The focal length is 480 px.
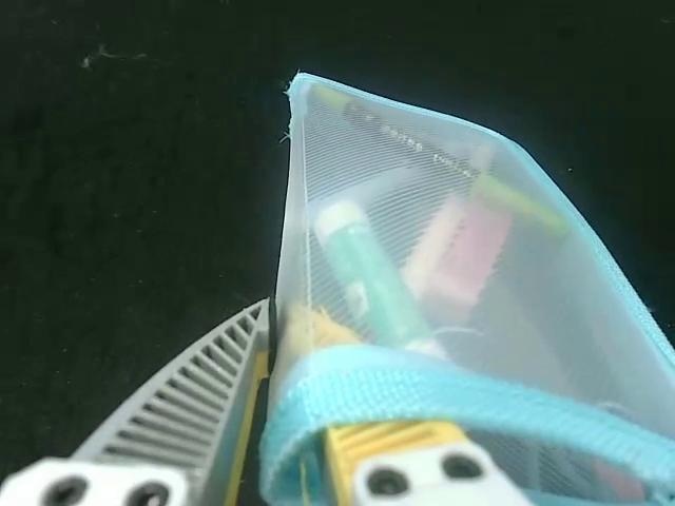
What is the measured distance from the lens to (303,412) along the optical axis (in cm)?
9.5

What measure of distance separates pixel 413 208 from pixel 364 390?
0.15m

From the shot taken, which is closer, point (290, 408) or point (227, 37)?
point (290, 408)

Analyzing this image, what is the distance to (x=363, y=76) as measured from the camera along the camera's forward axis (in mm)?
290

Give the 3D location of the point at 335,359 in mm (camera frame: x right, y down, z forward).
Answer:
(2, 24, 103)

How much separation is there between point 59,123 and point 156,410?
0.23 metres

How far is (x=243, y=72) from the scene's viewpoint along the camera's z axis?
0.29 meters

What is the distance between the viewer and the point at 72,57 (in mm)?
281

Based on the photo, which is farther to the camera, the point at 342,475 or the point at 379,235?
the point at 379,235

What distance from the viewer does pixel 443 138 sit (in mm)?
270

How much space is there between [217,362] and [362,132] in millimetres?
180

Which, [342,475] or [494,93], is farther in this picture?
[494,93]

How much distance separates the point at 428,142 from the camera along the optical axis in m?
0.27

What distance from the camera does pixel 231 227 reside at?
256 millimetres

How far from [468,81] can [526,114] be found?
0.04 metres

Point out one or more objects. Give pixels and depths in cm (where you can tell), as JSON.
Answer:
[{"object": "yellow-green pen", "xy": [518, 202], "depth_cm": 25.1}, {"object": "green stick", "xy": [369, 278]}]

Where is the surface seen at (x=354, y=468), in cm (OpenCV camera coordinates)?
(0.5, 3.8, 8.2)

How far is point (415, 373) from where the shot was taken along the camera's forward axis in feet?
0.33
